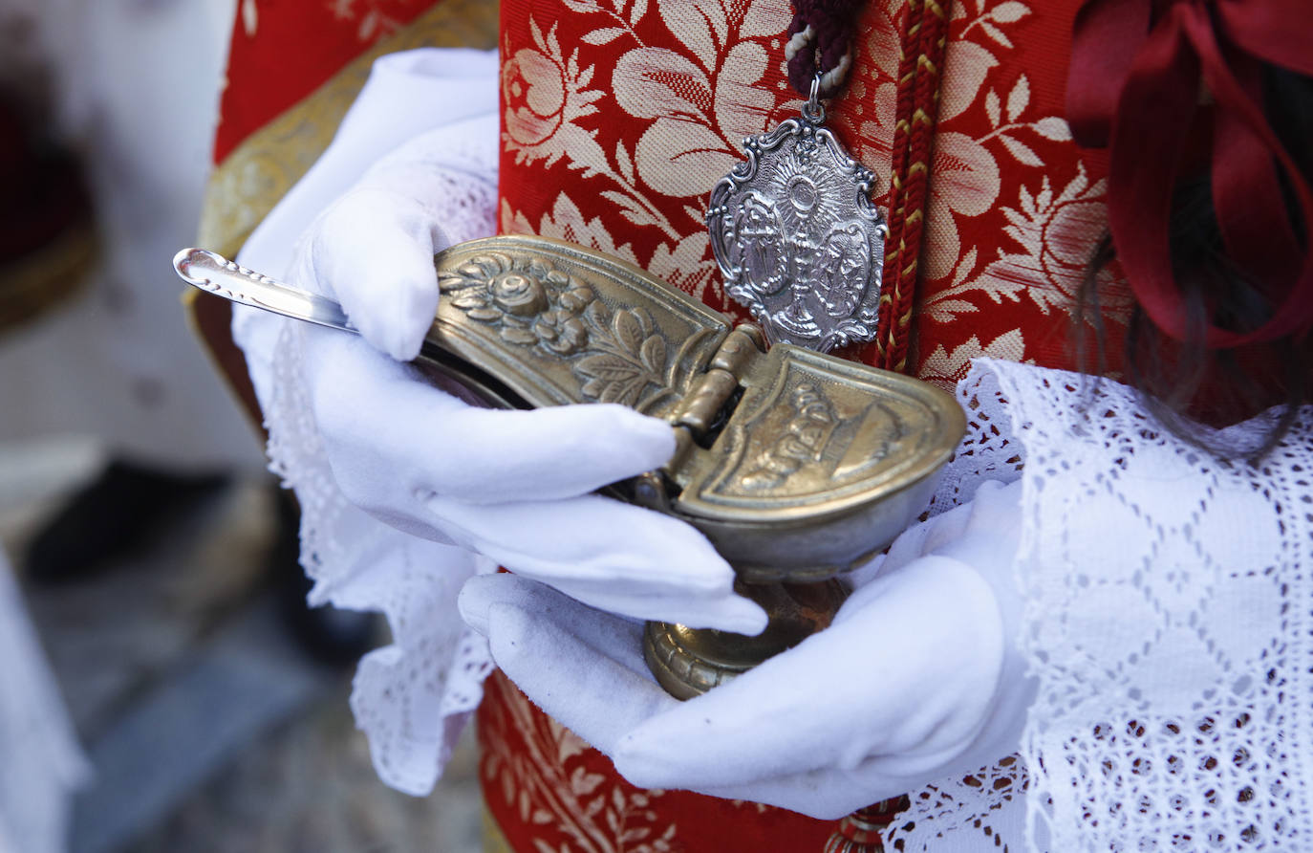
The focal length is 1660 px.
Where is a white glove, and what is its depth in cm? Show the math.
Position in the image: (807, 697)
Edges: (534, 701), (1019, 657)
Size in the image = √((1019 − 534)² + (701 − 657)²) = 487 px
Real size ≈ 14.2 cm
Depth = focal length × real size ÷ size in the image = 1660 × 14.2 ÷ 487 = 48.4 cm
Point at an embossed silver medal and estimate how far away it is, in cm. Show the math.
Position in the image: (801, 234)
Edges: (780, 126), (822, 350)
Size in the image = √((822 − 780)² + (350 − 126)²) = 228 px
Real size ≈ 7.2 cm
Depth = focal length × real size ÷ size in the image = 1660 × 7.2 ÷ 228 = 52.4 cm
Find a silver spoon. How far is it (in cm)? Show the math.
Position in the image: (256, 290)
Edges: (174, 259), (358, 330)
Size in the image = √((358 − 174)² + (330 − 259)²) = 197 px
Real size ≈ 6.2 cm
Depth = focal length × real size ÷ size in the image = 1660 × 6.2 ÷ 197 = 52.2 cm
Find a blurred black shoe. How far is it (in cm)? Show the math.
Position in the image: (113, 519)
Edges: (27, 567), (221, 474)
Size in the image = √((221 − 27)² + (567 − 474)²) = 215 px
Real size ≈ 18.6 cm
Depth = focal length × real size ÷ size in the image = 1660 × 18.6 ÷ 215 = 143.6 cm
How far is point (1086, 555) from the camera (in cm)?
46.5
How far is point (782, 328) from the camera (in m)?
0.55
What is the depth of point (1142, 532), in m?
0.47
